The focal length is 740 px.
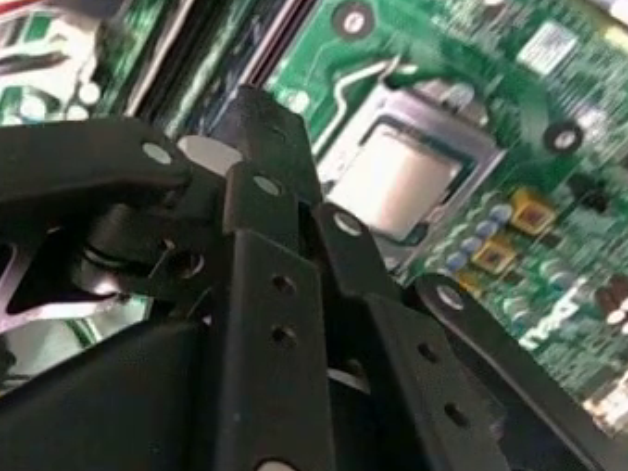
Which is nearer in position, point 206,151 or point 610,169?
point 206,151

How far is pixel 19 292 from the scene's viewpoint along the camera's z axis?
101 mm

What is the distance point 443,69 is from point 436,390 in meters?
0.142

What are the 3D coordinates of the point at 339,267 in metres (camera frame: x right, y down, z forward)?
(0.004, 0.005, 0.116)

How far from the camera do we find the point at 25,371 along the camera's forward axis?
0.960 feet

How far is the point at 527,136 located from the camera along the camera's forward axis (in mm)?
230

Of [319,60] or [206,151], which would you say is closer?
[206,151]

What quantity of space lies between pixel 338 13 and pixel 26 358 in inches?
7.36

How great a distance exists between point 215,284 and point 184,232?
2.0 centimetres

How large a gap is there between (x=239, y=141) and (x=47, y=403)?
85 mm

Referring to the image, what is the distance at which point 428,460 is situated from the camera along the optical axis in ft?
0.265

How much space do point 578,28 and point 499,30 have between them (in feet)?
0.071

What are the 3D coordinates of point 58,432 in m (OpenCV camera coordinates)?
(-0.023, 0.018, 0.066)

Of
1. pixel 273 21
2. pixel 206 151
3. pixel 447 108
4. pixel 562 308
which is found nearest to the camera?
pixel 206 151

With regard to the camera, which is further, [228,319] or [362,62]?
[362,62]

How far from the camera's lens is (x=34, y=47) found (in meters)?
0.170

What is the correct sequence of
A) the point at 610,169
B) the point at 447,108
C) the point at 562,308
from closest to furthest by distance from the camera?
1. the point at 447,108
2. the point at 610,169
3. the point at 562,308

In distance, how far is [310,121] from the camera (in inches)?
8.73

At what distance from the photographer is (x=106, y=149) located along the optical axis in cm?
10.7

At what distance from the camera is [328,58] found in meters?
0.210

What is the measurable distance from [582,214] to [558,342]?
5.6cm

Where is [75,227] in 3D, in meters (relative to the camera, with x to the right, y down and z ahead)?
(-0.035, -0.001, 0.105)

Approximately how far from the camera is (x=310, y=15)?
7.83 inches
